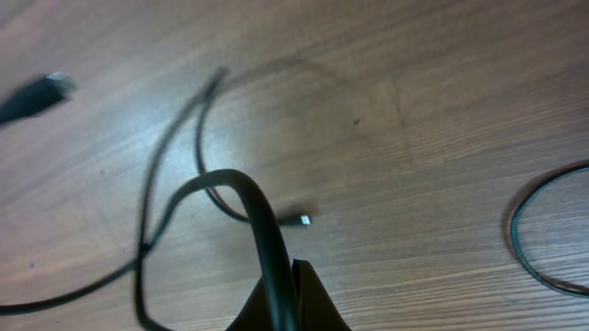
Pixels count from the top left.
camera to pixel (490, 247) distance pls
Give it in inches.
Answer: Approximately 11.9 in
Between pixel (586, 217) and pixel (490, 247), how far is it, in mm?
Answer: Approximately 83 mm
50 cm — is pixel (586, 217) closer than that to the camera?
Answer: Yes
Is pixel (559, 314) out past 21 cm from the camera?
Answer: Yes
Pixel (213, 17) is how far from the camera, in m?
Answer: Approximately 0.350 m
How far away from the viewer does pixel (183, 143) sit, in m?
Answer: Approximately 0.388 m
